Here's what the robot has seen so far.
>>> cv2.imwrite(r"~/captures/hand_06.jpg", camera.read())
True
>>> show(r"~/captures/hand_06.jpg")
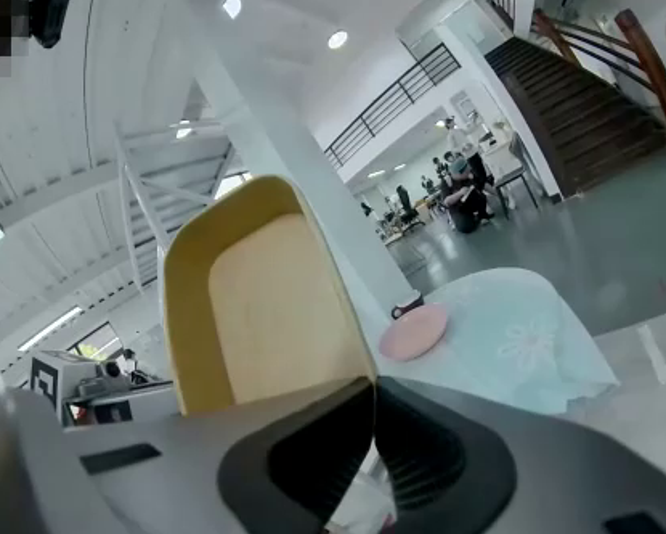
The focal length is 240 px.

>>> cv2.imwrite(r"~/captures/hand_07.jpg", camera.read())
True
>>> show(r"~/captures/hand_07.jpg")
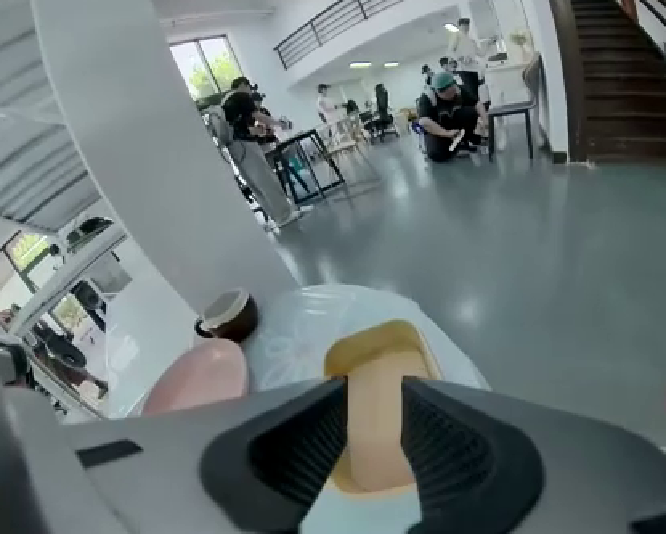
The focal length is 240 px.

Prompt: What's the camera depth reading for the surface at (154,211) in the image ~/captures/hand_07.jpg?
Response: 0.43 meters

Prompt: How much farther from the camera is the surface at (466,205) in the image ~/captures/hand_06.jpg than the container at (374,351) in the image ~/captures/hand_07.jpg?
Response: 2.37 meters

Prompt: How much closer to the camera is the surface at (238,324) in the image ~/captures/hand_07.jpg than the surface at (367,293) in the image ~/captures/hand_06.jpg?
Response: 0.49 meters

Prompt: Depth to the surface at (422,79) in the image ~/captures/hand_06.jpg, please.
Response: 4.83 meters

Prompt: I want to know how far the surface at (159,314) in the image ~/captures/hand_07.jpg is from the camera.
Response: 0.72 meters

